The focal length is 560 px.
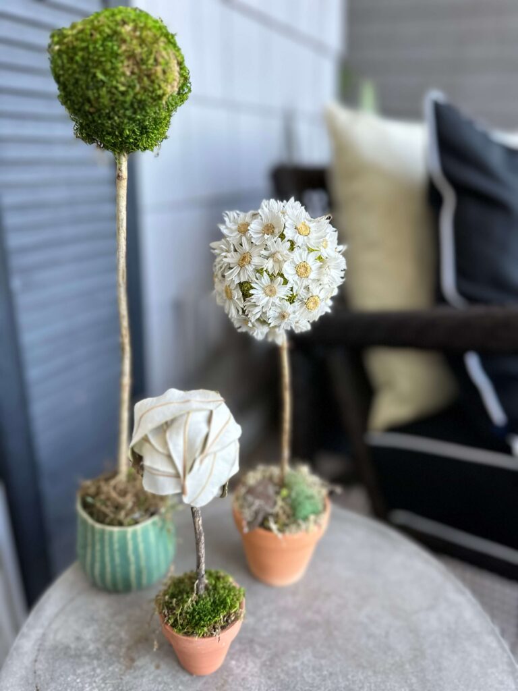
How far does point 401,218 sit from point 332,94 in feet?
4.28

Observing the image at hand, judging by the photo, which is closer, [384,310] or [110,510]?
[110,510]

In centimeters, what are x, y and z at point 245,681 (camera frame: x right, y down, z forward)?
(-1, 36, 59)

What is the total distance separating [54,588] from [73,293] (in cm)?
54

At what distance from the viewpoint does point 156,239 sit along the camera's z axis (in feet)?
4.17

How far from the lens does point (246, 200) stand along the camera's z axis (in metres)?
1.65

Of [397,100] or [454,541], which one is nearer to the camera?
[454,541]

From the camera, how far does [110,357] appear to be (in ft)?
3.92

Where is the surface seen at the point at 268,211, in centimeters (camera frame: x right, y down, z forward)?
(1, -13, 55)

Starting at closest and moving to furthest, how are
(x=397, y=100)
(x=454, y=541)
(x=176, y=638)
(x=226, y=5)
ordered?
(x=176, y=638)
(x=454, y=541)
(x=226, y=5)
(x=397, y=100)

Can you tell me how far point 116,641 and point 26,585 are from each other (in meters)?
0.55

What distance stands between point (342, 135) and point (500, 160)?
32 cm

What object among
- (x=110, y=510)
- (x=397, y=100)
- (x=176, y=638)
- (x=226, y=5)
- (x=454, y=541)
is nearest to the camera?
(x=176, y=638)

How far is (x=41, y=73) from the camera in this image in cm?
91

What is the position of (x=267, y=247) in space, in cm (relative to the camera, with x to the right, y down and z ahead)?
(1, -10, 54)

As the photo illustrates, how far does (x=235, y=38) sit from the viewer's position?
146 cm

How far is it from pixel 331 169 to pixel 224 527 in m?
0.82

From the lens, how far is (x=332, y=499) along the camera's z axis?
1.45 metres

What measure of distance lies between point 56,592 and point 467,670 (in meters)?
0.50

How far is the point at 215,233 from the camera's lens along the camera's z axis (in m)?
1.52

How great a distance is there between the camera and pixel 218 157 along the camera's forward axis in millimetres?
1458

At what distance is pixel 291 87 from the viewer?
1856 millimetres
